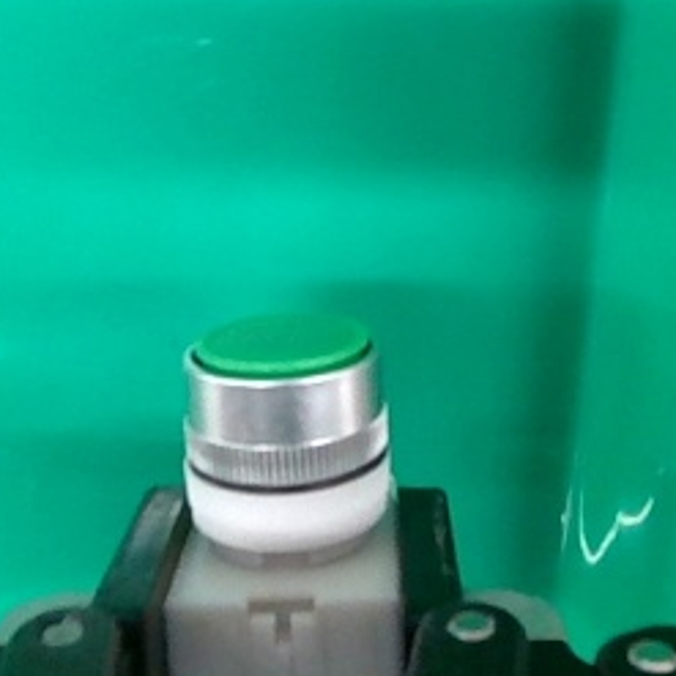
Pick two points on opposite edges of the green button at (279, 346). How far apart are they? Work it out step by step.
True span ~ 2.4 cm
Opposite edges: (195, 352), (370, 340)
Span in pixels = sqrt((370 - 195)**2 + (352 - 340)**2) = 175 px
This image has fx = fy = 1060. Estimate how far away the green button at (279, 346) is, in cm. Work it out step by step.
Distance = focal length * true span / span in pixels = 1060 * 2.4 / 175 = 14.5 cm
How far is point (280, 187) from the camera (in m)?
0.180
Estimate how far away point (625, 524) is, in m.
0.181
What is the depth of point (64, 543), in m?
0.202
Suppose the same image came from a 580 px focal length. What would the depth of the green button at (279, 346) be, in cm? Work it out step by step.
Distance = focal length * true span / span in pixels = 580 * 2.4 / 175 = 8.0 cm
